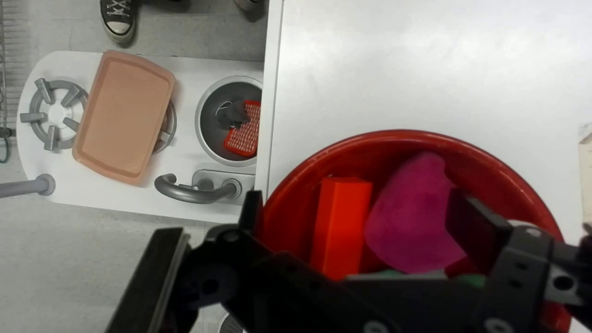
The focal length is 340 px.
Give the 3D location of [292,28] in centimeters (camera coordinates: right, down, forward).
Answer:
(-0.2, -9.2, 22.8)

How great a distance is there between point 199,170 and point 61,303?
3.174ft

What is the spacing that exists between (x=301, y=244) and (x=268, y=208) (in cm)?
4.4

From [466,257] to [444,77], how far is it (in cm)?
11.3

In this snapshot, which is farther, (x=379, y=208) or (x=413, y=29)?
(x=413, y=29)

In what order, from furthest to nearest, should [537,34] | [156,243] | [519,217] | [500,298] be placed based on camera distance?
[537,34]
[519,217]
[156,243]
[500,298]

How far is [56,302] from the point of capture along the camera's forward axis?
3.916ft

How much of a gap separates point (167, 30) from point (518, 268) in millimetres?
1183

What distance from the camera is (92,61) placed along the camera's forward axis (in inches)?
25.46

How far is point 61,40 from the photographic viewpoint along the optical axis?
3.719 feet

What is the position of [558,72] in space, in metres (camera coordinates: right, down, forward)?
(0.161, -0.058, 0.208)

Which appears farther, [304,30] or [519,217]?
[304,30]

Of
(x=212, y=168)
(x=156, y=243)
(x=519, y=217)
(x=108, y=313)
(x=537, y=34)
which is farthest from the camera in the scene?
(x=108, y=313)

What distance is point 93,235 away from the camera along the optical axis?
116.3 cm

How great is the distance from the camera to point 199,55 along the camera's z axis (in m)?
1.069

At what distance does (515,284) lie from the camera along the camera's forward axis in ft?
0.278

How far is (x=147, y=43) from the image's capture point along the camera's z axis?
3.581 ft

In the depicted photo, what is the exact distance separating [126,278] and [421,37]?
1233 mm

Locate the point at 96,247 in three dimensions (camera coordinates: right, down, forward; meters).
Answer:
(-0.681, 0.278, 1.164)

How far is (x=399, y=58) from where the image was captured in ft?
0.726

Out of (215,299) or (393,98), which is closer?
(215,299)

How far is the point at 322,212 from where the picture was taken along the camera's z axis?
201mm

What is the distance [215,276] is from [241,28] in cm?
104.7
